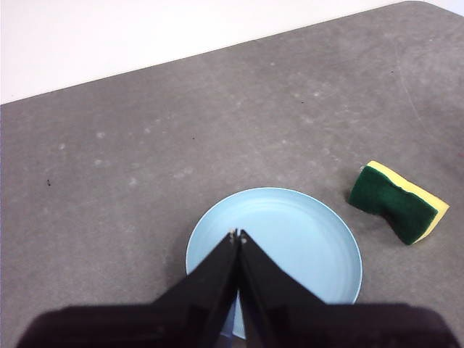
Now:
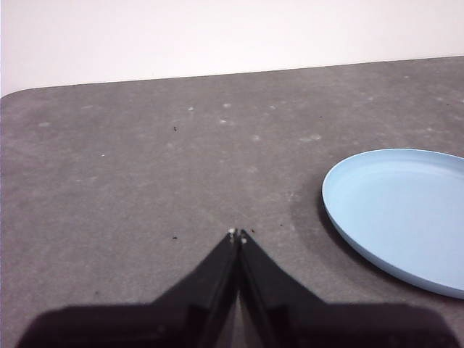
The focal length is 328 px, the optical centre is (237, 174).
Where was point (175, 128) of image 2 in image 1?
[48, 182]
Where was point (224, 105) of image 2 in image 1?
[98, 135]
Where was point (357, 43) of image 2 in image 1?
[225, 28]
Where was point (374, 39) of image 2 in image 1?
[241, 21]
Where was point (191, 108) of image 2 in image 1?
[62, 145]
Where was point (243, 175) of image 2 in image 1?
[122, 237]
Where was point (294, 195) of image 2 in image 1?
[169, 254]
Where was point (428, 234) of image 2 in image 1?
hidden
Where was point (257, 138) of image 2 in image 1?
[134, 181]
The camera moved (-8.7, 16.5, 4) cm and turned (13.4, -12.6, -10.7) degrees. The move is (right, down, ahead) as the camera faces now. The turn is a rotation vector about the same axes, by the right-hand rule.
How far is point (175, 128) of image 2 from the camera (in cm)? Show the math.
Match in image 1: (48, 182)
Lens distortion: small
With the camera's turn undone = (48, 182) rotated by (-13.4, 12.6, 10.7) degrees = (126, 229)
Parallax in y = 229 - 128 = 101 px
Pixels from centre = 229 - 174 = 55 px
Depth = (focal length * move down - pixels from centre * move ahead) / parallax = (328 * 16.5 - 55 * 4) / 101 = (5412 - 220) / 101 = 5192 / 101 = 51.4 cm
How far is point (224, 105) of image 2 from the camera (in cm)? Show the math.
Match in image 1: (98, 135)
Lens distortion: small
With the camera's turn undone = (98, 135) rotated by (-13.4, 12.6, 10.7) degrees = (179, 195)
Parallax in y = 195 - 105 = 90 px
Pixels from centre = 195 - 174 = 21 px
Depth = (focal length * move down - pixels from centre * move ahead) / parallax = (328 * 16.5 - 21 * 4) / 90 = (5412 - 84) / 90 = 5328 / 90 = 59.2 cm
